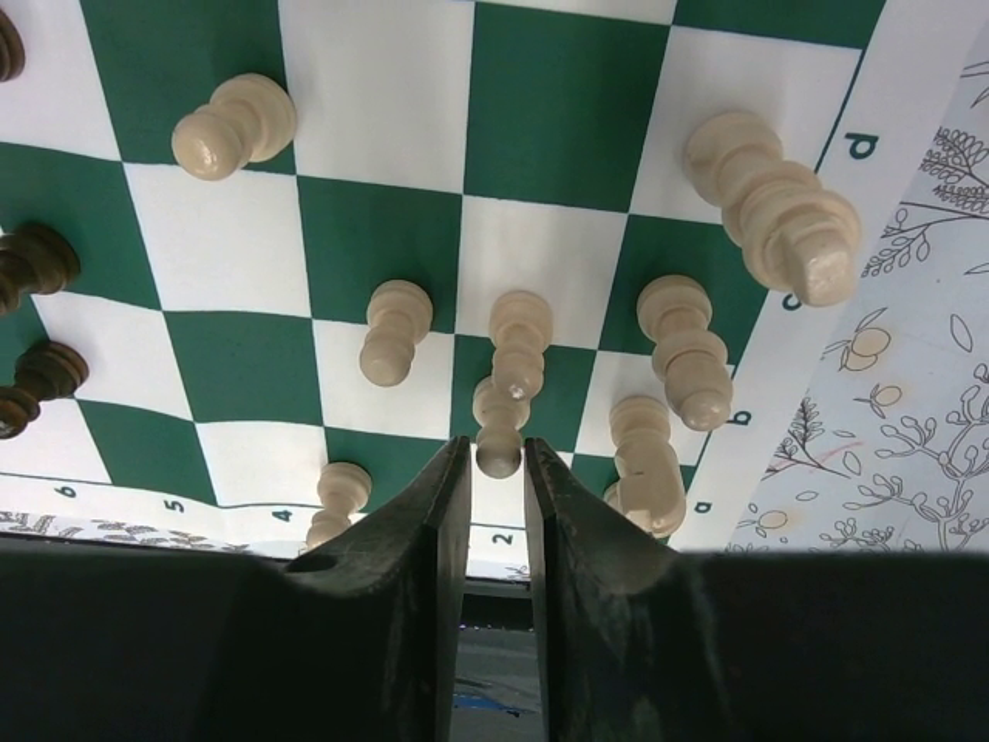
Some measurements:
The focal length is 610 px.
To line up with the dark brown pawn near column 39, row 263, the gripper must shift left.
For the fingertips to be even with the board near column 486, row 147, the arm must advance 4 cm.
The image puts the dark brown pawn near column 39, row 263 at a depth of 14 cm.
